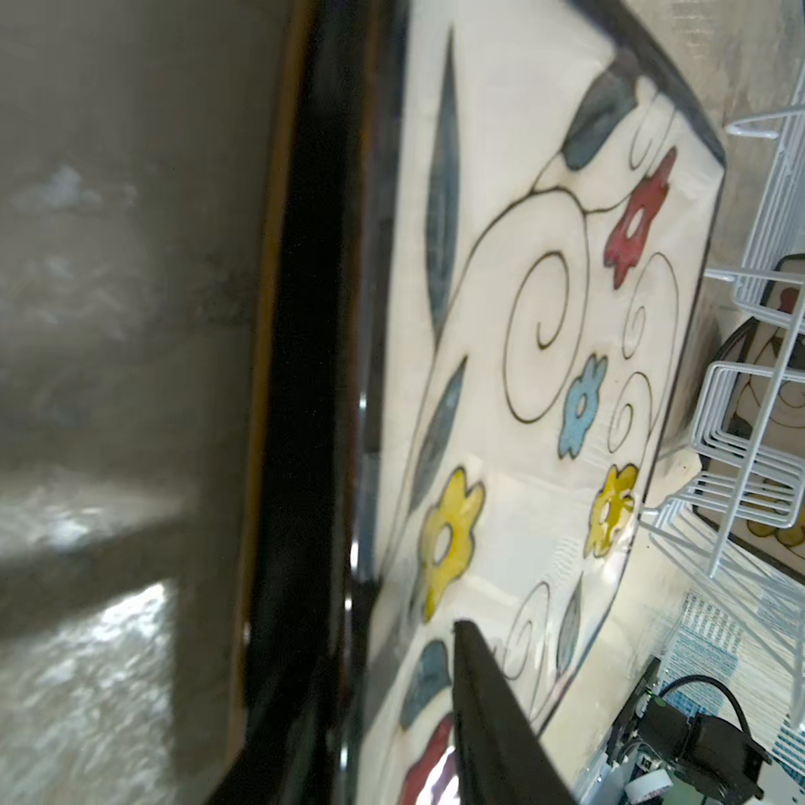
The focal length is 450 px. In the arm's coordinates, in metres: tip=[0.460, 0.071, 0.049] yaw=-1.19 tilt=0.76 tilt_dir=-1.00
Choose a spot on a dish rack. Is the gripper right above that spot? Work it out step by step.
Dish rack: pixel (777, 473)
Spot straight below the gripper: (389, 646)
Gap right in the picture ≈ 0.366 m
Gap up in the picture ≈ -0.088 m, ignoring height (the point only appears above the landing spot because of the viewpoint)
Picture right, in the arm's axes = (cos(yaw), sin(yaw)) = (cos(-1.19), sin(-1.19)) = (0.372, -0.928)
Picture up, in the arm's axes = (-sin(yaw), cos(yaw)) = (0.928, 0.372)
Move = gap right × picture right + gap up × picture up = 0.366 × (0.372, -0.928) + (-0.088) × (0.928, 0.372) = (0.054, -0.372) m
New position = tip + move = (0.460, 0.071) + (0.054, -0.372) = (0.514, -0.301) m
Length of the move = √(0.054² + (-0.372)²) = 0.376 m
Lined up (within 0.02 m)? 0.376 ≥ 0.02, so no
